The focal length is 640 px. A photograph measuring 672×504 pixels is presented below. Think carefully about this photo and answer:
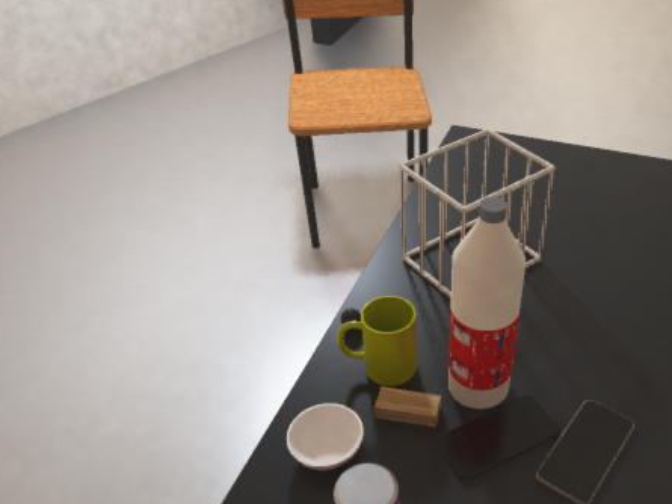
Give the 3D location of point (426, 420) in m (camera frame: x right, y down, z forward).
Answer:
(0.121, 0.225, 0.833)

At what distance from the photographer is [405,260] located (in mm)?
1109

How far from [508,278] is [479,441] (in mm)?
237

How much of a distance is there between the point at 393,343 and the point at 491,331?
0.481 feet

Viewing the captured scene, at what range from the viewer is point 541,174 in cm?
95.4

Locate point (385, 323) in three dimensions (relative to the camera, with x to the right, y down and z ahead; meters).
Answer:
(0.074, 0.104, 0.924)

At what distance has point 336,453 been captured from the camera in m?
0.820

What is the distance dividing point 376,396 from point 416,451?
10.8 cm

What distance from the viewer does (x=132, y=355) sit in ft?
6.416

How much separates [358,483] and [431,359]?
314 mm

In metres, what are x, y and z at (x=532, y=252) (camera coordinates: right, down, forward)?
(0.346, 0.000, 1.089)

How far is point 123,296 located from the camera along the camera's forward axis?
7.106 feet

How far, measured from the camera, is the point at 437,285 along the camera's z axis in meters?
1.048

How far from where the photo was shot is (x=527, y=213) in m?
0.990

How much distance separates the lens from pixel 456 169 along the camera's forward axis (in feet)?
4.389

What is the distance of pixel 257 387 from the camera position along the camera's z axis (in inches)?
71.19

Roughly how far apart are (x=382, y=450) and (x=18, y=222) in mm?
2113
